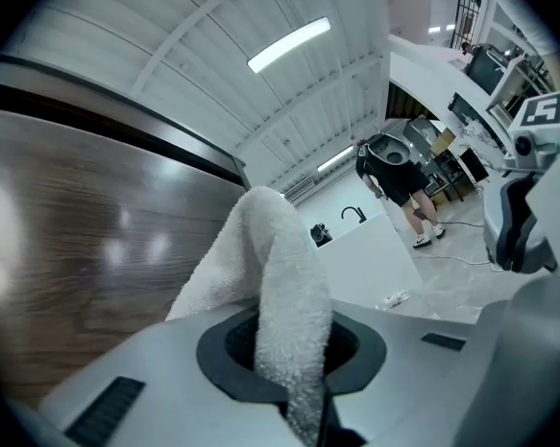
Looking through the camera, the surface at (x=416, y=262) is about 1.0 m away.
Looking through the camera, the surface at (x=285, y=178) is about 4.2 m away.
Looking through the camera, the surface at (x=317, y=149) is about 3.8 m away.
Looking through the camera, the surface at (x=175, y=272) is about 0.1 m away.
Looking through the camera, the surface at (x=305, y=113) is about 2.5 m away.
Looking through the camera, the surface at (x=388, y=129) is about 3.6 m away.
